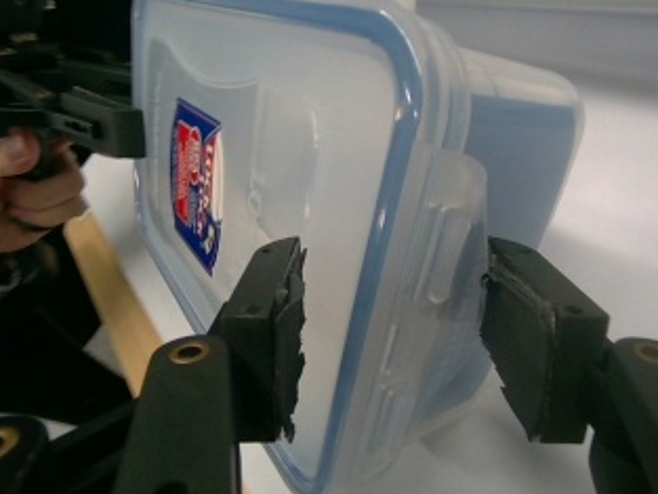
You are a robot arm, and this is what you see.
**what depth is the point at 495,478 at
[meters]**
0.144 meters

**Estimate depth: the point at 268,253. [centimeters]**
9.2 centimeters

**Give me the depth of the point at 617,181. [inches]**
6.3 inches

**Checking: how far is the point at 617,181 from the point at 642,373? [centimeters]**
12.5 centimeters

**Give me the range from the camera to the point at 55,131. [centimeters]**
22.0 centimeters

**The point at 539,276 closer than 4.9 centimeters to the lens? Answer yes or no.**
no

